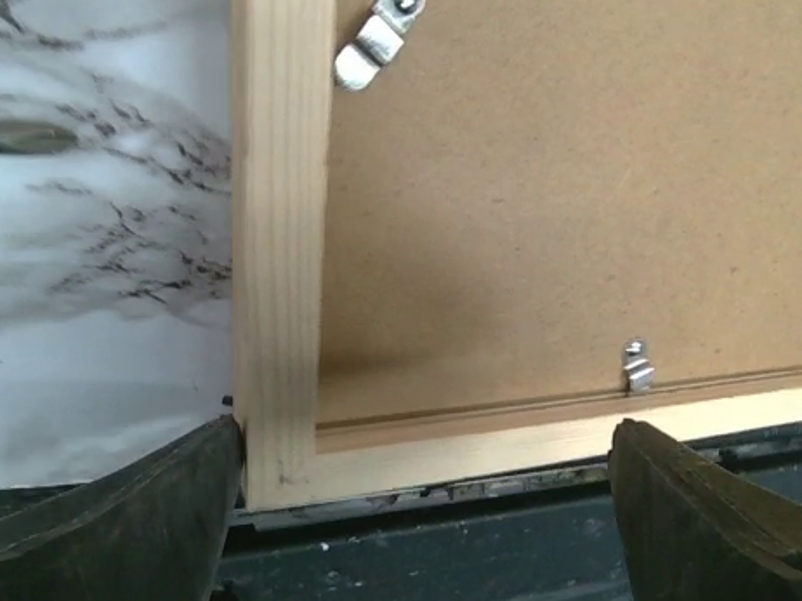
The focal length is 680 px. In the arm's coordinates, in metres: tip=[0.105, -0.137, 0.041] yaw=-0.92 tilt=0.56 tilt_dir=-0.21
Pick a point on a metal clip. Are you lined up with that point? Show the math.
Metal clip: pixel (398, 6)
Spot straight below the gripper: (388, 380)
Offset right in the picture ≈ 0.008 m
Offset up in the picture ≈ 0.083 m
Picture right, in the arm's axes = (cos(yaw), sin(yaw)) = (cos(-0.92), sin(-0.92)) = (0.606, -0.796)
Picture up, in the arm's axes = (-sin(yaw), cos(yaw)) = (0.796, 0.606)
Move = offset right × picture right + offset up × picture up = 0.008 × (0.606, -0.796) + 0.083 × (0.796, 0.606) = (0.071, 0.044) m
Target = tip + move = (0.105, -0.137) + (0.071, 0.044) = (0.176, -0.093) m
Distance to move = √(0.071² + 0.044²) = 0.084 m
Lined up (within 0.02 m)? 0.084 ≥ 0.02, so no
